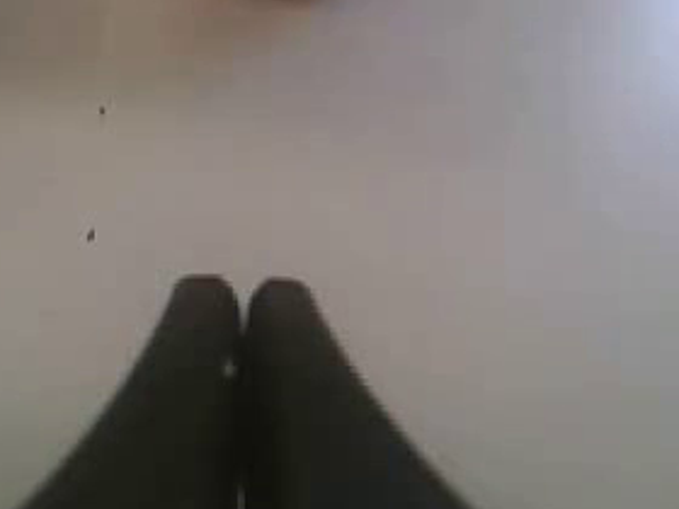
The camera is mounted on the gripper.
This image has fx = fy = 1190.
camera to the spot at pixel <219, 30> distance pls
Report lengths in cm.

43.3cm

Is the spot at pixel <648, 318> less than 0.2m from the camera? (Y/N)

N

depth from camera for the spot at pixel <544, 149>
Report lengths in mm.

412mm

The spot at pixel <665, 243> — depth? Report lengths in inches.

15.2in

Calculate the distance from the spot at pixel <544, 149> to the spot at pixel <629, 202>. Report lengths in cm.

3.3cm

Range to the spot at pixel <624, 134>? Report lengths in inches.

16.8in

